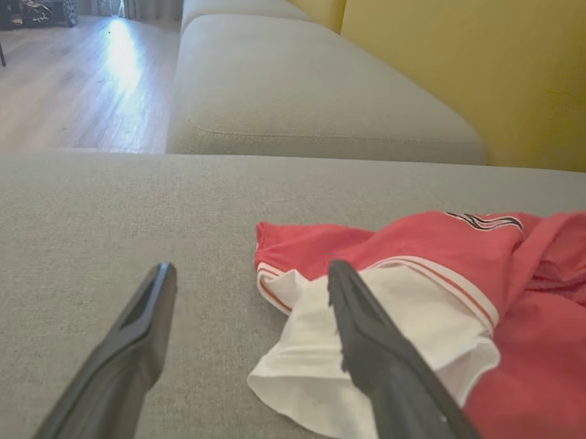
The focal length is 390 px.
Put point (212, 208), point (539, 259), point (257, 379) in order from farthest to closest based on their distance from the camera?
point (212, 208), point (539, 259), point (257, 379)

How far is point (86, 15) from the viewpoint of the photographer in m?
3.102

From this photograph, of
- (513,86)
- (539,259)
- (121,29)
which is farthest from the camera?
(121,29)

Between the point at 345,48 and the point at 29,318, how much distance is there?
3.671 ft

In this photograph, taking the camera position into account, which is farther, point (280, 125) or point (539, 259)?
point (280, 125)

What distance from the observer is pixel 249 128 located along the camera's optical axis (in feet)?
2.017

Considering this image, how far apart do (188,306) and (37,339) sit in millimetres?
90

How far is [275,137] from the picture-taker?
0.617 metres

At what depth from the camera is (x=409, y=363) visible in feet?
0.243

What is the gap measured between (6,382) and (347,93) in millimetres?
704

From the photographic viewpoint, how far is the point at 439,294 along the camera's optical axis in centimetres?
21.5

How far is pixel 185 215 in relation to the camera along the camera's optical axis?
1.059 ft

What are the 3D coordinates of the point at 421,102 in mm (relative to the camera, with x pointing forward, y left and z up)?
(798, -250, 229)

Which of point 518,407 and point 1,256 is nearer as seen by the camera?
point 518,407

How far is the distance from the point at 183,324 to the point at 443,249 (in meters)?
0.166

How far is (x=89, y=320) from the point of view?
22.0cm

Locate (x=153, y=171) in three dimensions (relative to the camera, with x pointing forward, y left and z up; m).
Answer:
(0.388, 0.145, 0.050)

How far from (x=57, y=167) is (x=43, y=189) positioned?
0.049m

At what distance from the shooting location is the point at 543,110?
2.234 ft

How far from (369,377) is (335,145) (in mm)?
583

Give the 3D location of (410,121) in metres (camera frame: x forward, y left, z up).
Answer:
(0.706, -0.203, 0.171)

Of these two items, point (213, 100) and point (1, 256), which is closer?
point (1, 256)

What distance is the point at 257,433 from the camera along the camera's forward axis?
0.185 meters
